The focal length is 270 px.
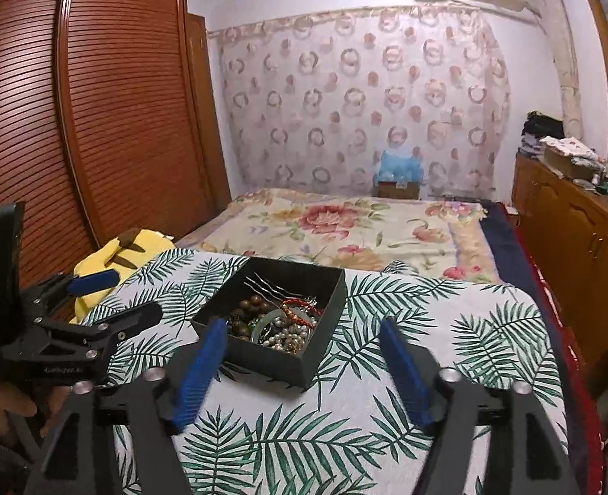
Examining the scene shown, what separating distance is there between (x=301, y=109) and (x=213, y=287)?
192.2 centimetres

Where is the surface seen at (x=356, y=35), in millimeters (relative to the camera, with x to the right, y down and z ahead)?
(394, -1585, 1495)

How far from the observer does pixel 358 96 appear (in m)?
1.755

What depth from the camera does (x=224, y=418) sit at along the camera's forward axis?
208 millimetres

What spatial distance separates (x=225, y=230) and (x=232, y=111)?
4.882 ft

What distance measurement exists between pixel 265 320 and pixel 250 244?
0.826 meters

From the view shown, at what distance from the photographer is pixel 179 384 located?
0.227 feet

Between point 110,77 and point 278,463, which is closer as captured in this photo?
point 278,463

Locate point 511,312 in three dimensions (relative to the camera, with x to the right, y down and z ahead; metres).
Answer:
(0.272, 0.082, 0.263)

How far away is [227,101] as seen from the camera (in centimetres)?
203.8

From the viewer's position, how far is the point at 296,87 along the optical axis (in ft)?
6.049

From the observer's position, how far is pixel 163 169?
3.500ft

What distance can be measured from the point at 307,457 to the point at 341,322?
16.4 cm

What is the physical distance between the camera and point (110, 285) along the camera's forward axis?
212mm

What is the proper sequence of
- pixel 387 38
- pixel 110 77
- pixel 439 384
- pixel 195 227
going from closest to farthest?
pixel 439 384, pixel 110 77, pixel 195 227, pixel 387 38

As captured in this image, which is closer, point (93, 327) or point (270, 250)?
point (93, 327)

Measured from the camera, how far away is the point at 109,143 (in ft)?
2.503

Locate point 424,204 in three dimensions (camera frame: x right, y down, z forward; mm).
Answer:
(615, -220, 1251)

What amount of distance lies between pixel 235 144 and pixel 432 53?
1836 mm

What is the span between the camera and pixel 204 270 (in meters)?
0.438

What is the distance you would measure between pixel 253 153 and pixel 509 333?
2.315 m

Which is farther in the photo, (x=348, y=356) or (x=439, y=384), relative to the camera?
(x=348, y=356)

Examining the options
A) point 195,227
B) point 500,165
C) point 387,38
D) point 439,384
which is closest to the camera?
point 439,384
